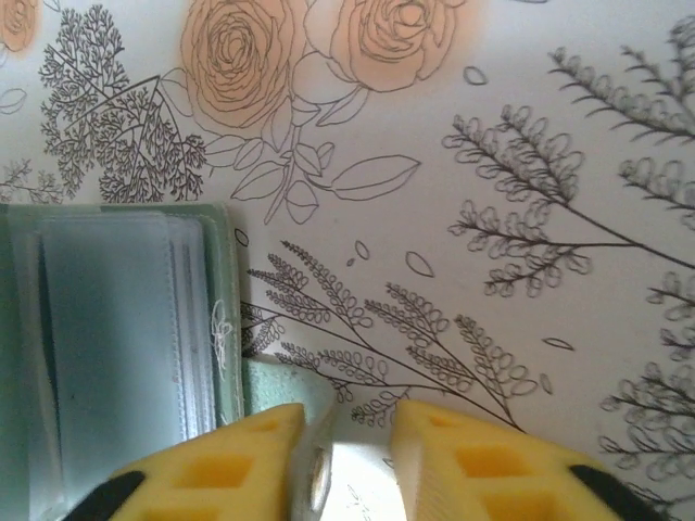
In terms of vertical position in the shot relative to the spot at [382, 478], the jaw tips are further up.
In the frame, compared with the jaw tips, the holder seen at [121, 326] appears higher.
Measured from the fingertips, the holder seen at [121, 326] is 6 centimeters away.
